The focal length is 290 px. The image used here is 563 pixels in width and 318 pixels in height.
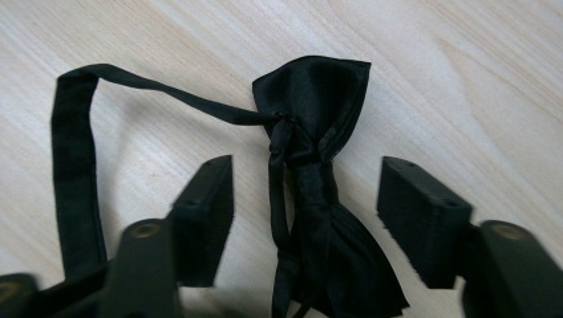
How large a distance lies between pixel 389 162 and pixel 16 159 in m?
0.153

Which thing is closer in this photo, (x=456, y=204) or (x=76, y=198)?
(x=456, y=204)

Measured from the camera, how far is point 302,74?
0.109 m

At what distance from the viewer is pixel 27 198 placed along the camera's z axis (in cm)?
12.5

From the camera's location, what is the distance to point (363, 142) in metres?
0.126

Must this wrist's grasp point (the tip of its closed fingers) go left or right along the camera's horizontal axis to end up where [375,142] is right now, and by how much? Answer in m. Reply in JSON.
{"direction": "right", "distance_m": 0.032}

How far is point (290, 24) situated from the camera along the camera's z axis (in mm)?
125

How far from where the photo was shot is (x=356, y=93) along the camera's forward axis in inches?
4.15

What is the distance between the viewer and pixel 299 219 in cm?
10.8

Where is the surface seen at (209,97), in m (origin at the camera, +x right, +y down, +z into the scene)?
(-0.031, -0.027, 0.125)

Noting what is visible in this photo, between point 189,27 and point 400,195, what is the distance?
0.360 feet

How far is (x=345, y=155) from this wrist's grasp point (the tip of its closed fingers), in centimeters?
2.5

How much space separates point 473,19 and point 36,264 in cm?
21.9

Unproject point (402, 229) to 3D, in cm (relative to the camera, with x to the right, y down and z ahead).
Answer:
(3.5, 2.0, 8.2)

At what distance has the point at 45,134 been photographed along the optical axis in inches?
4.92

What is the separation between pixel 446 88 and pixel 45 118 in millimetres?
176

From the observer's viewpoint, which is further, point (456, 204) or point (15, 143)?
point (15, 143)

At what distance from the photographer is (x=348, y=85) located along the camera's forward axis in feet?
0.347

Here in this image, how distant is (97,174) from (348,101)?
0.358 ft

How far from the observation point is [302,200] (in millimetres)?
107

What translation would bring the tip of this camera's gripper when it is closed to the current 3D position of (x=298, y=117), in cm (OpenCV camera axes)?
(-0.2, -2.2, -0.5)

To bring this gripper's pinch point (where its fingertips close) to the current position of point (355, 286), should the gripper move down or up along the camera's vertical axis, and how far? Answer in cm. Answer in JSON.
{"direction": "down", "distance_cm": 3.8}

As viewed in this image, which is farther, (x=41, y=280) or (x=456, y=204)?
(x=41, y=280)

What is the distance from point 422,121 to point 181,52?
110mm

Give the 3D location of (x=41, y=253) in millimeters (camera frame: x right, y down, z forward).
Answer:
(-104, 42, 125)
